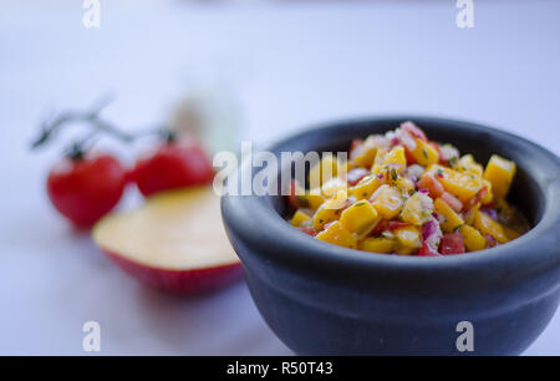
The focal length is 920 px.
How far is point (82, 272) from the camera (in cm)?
40.2
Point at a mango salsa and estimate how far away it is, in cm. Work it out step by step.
Position in the image: (408, 197)
Edges: (291, 194), (525, 219)
Apparent span = sqrt((525 - 291)**2 + (219 - 194)**2) = 235 px
Actual span ~ 8.4 cm
Distance from the camera = focal length * actual span / apparent span = 920 * 8.4 / 235 = 32.9 cm
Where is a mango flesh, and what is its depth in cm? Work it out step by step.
Position in the image: (169, 232)
Edges: (92, 233), (224, 230)
Apparent span = sqrt((224 - 92)**2 + (233 - 230)**2) = 132 px
Actual span ~ 5.8 cm
Distance from the camera = focal length * actual span / apparent span = 920 * 5.8 / 132 = 40.4 cm
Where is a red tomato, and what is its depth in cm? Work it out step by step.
Position in the image: (172, 167)
Edges: (131, 176), (209, 161)
Apparent span = sqrt((209 - 131)**2 + (176 - 161)**2) = 79 px
Actual span ~ 4.0 cm
Distance from the camera = focal length * actual span / apparent span = 920 * 4.0 / 79 = 46.6 cm
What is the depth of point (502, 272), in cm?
27.7
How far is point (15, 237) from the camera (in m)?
0.432
